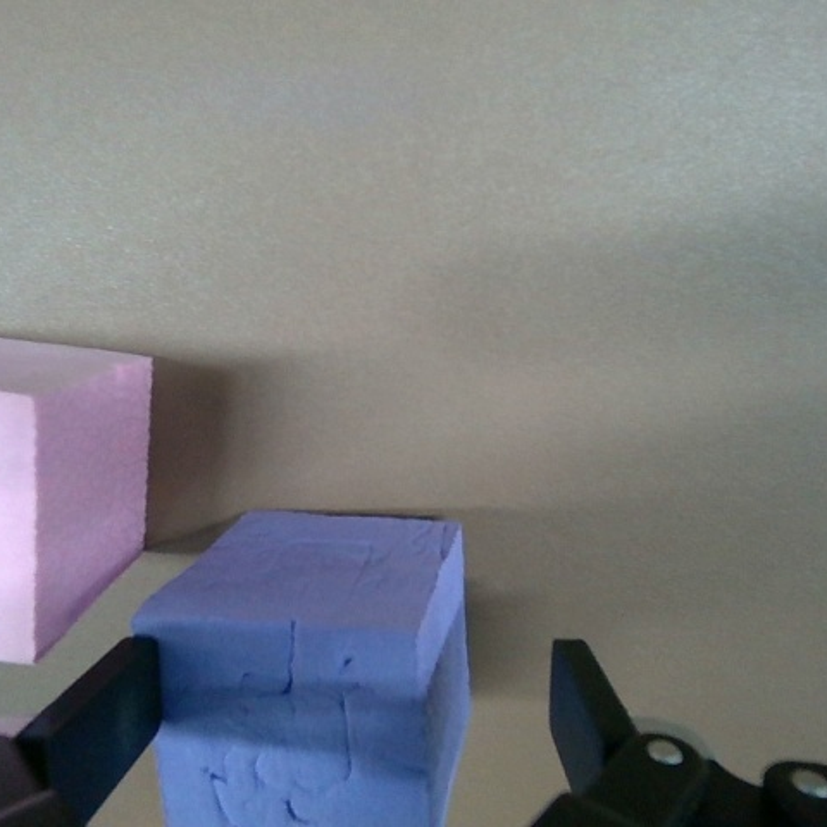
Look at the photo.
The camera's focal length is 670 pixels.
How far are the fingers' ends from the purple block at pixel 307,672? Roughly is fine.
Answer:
Approximately 3 centimetres.
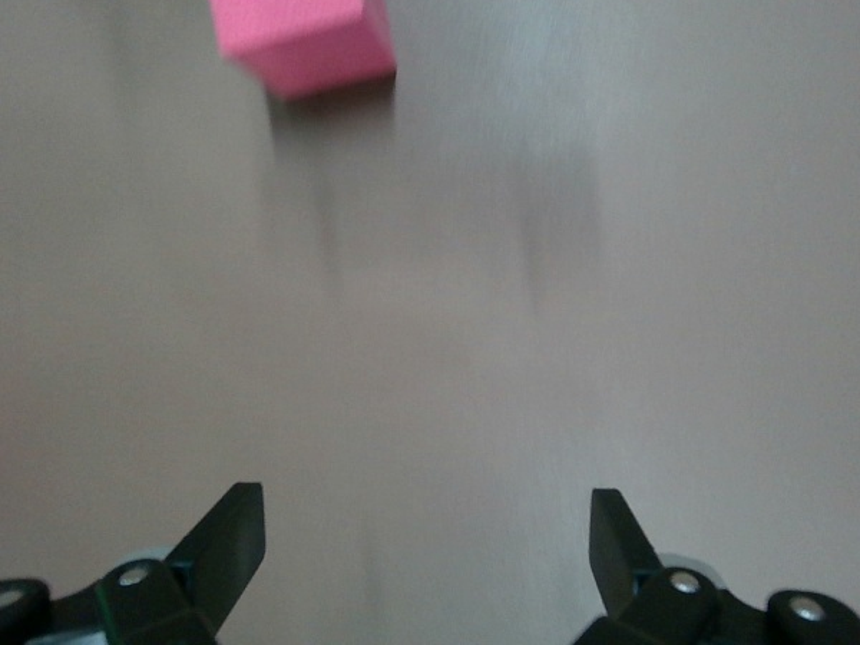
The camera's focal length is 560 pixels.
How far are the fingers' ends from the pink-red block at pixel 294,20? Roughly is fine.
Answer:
Approximately 19 centimetres.
